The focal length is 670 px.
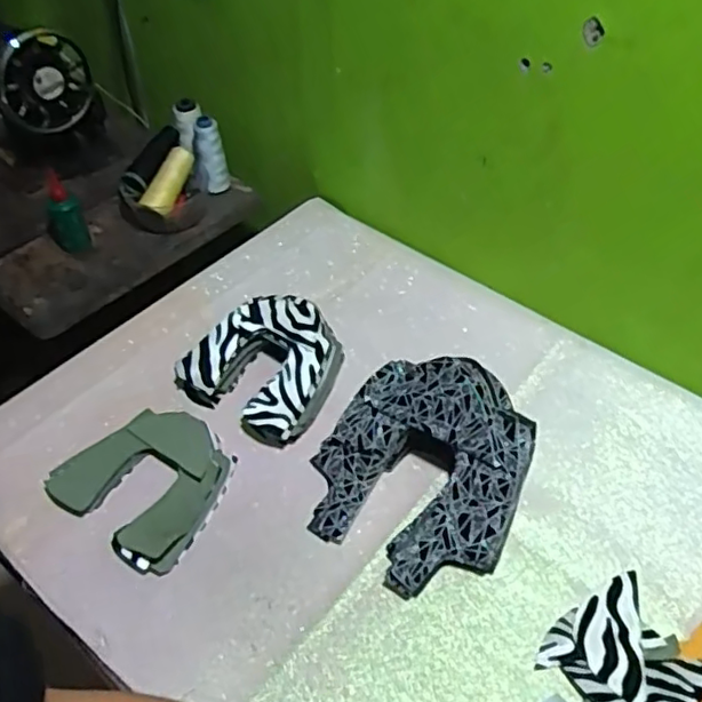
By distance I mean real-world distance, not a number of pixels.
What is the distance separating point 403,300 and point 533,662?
1.463 feet

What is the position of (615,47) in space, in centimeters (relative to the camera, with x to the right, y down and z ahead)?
(23.8, -27.3, 60.5)

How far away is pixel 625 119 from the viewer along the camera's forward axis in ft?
2.078

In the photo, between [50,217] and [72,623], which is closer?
[72,623]

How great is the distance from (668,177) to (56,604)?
2.224 feet

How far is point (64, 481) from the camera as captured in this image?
0.677 metres

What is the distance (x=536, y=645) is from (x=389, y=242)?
0.561m

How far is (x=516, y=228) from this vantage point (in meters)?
0.823

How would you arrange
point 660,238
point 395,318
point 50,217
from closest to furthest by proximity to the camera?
point 660,238
point 395,318
point 50,217

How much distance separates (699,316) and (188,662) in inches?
23.67

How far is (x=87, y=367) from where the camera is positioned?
2.563 feet

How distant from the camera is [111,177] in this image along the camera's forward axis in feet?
3.347

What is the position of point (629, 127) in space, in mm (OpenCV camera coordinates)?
(263, -211, 636)

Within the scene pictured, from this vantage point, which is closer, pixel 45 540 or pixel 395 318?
pixel 45 540

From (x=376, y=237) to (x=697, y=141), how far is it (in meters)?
0.449

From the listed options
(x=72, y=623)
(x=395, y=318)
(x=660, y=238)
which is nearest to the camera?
(x=72, y=623)

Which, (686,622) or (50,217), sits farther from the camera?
(50,217)

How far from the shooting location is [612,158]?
661 millimetres

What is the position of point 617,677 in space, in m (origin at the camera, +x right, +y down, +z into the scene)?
(0.214, 0.261, 0.542)

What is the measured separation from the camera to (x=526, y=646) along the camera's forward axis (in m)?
0.573

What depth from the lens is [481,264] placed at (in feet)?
2.969

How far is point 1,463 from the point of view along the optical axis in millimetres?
700

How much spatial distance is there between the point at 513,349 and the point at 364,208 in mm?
344
